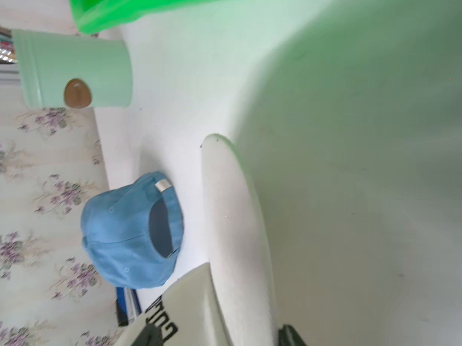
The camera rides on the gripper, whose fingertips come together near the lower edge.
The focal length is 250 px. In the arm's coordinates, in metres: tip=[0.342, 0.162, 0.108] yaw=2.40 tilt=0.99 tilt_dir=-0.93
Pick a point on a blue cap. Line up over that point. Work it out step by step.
Blue cap: at (126, 230)
Spot straight below the gripper: (363, 254)
Gap right in the image ≈ -0.251 m
Gap up in the image ≈ -0.066 m (measured parallel to the ground, though from here the point appears above the landing spot)
Image right, in the arm's axes = (cos(yaw), sin(yaw)) = (cos(2.40), sin(2.40)) = (-0.737, 0.675)
Image up, in the arm's axes = (-sin(yaw), cos(yaw)) = (-0.675, -0.737)
Move = gap right × image right + gap up × image up = -0.251 × (-0.737, 0.675) + (-0.066) × (-0.675, -0.737) = (0.230, -0.121) m
Goal = tip + move = (0.342, 0.162) + (0.230, -0.121) = (0.572, 0.041) m
Distance to move = √(0.230² + (-0.121)²) = 0.260 m
Lined up before moving (within 0.02 m)? 0.260 ≥ 0.02, so no
